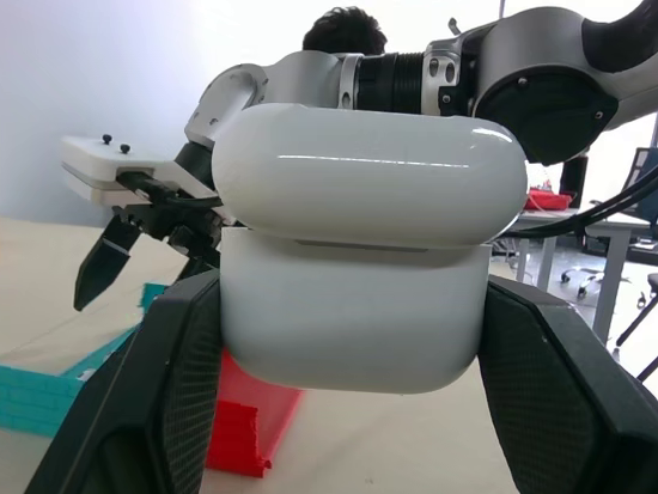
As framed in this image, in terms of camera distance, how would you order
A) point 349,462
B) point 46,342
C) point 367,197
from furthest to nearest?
1. point 46,342
2. point 349,462
3. point 367,197

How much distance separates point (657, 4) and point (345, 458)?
0.955 feet

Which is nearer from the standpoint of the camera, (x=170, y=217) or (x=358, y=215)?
(x=358, y=215)

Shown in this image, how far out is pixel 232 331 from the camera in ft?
0.29

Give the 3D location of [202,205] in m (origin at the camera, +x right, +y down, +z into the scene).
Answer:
(-0.075, -0.025, 0.282)

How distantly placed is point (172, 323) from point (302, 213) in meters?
0.03

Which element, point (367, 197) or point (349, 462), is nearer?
point (367, 197)

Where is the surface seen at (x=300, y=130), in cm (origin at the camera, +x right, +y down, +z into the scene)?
(-0.5, -1.9, 7.6)

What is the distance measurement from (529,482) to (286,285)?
49 millimetres

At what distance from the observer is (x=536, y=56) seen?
26.3 cm

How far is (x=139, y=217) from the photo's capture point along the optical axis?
28.4 cm

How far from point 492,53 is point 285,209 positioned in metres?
0.26

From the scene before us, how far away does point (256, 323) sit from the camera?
0.281 ft

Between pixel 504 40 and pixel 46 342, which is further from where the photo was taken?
pixel 46 342

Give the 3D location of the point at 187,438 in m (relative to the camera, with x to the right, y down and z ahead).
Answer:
(-0.021, 0.028, 0.067)

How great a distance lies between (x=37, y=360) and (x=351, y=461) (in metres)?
0.25

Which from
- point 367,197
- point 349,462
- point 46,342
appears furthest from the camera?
point 46,342

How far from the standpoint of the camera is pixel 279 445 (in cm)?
27.0

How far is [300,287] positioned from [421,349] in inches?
0.95

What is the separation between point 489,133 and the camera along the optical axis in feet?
0.26

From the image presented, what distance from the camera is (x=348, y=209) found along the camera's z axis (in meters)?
0.07

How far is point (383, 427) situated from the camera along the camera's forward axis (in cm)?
30.3

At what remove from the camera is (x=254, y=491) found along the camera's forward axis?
23.4 cm
